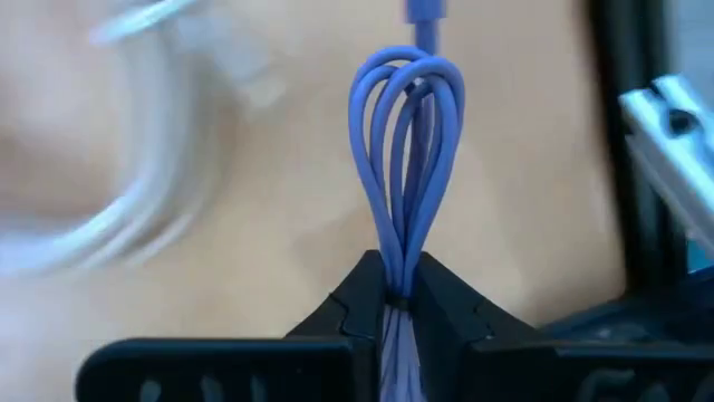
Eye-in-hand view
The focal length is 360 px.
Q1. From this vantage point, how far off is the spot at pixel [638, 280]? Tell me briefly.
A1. Depth: 7.6 inches.

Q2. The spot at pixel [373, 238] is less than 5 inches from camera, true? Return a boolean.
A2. false

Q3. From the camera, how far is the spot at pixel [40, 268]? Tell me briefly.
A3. Somewhere near 6.7 inches.

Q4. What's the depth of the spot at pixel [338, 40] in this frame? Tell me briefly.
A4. About 5.3 inches.

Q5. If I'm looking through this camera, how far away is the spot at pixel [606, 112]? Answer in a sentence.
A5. The camera is 6.0 inches from the spot at pixel [606, 112].

